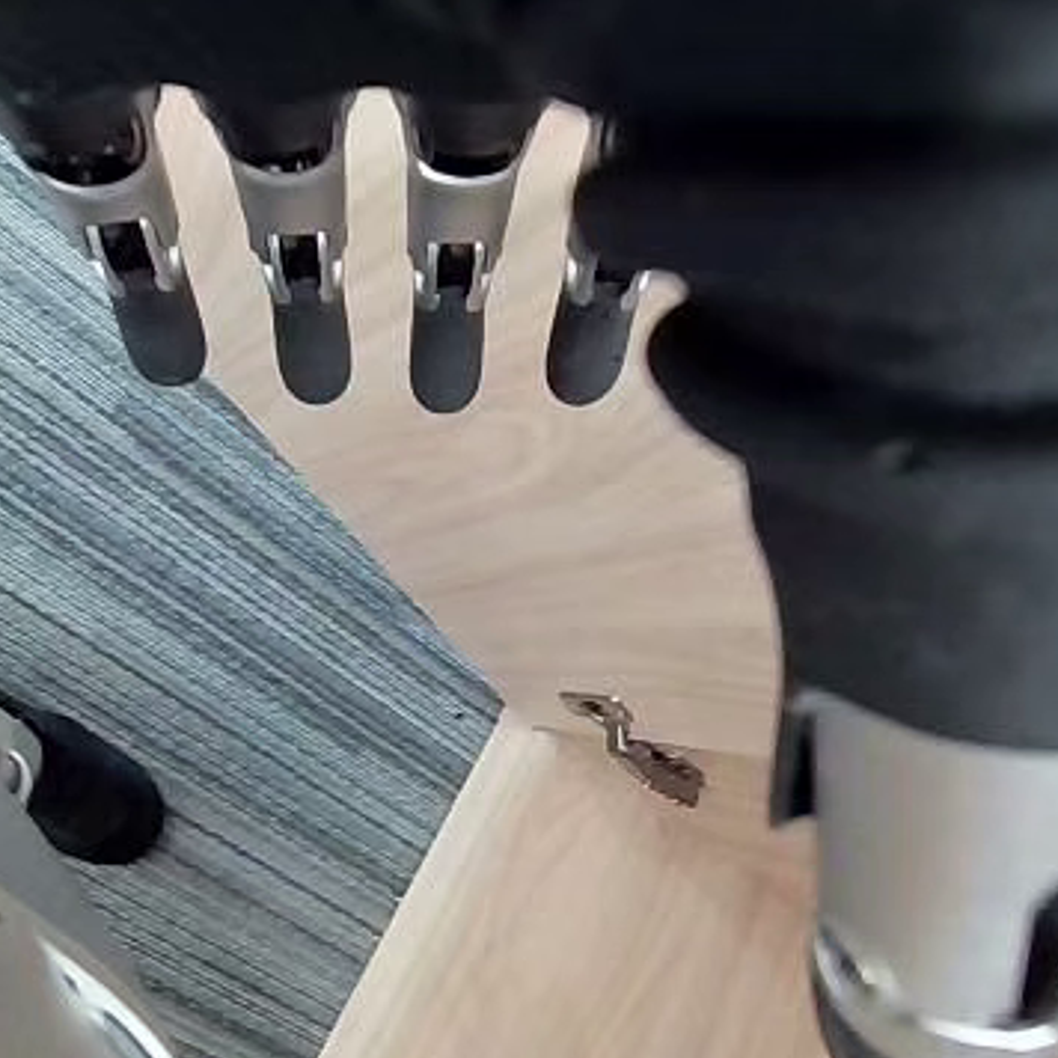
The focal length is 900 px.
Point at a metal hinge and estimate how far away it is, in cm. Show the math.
Pixel: (649, 762)
Edge pixels: (575, 692), (696, 798)
Size in pixels = √((696 − 575)² + (798 − 692)²) = 161 px
Actual size ≈ 10.6 cm
Distance = focal length × actual size / size in pixels = 900 × 10.6 / 161 = 59.3 cm
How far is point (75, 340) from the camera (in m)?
0.616
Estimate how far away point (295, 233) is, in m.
0.164
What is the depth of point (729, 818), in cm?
60.8
